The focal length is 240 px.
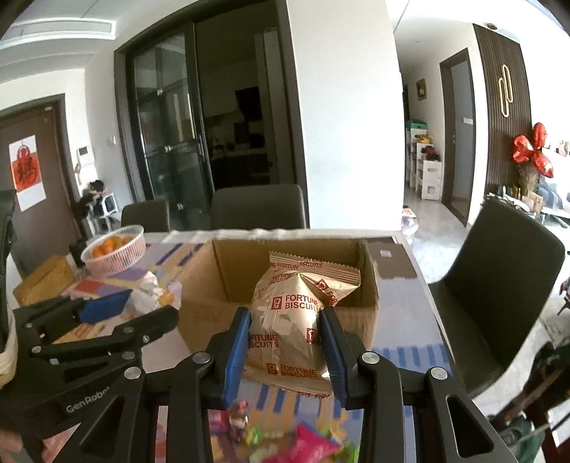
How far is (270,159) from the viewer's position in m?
1.697

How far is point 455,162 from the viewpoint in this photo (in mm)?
2650

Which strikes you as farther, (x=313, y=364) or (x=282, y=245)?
(x=282, y=245)

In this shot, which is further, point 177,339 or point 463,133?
point 463,133

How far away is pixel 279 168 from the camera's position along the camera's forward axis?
1658 millimetres

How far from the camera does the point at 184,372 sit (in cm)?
6.2

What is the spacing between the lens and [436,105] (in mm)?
2630

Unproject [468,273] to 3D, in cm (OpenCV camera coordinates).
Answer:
(58.3, 12.1, 57.5)

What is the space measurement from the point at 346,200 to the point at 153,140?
5.301 ft

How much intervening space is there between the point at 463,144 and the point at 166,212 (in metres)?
3.530

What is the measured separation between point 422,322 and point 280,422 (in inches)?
10.89

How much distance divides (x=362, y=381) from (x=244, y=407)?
25.2 centimetres

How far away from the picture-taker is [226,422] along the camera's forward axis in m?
0.206

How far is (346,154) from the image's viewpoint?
1298 mm

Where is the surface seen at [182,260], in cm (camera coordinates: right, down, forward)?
(-29.2, 7.9, 62.6)

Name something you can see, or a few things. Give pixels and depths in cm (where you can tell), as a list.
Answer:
- yellow box (44, 281)
- basket (115, 253): 56.6 cm

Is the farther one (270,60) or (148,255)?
(270,60)

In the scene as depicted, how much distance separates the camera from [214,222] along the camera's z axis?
35.33 inches
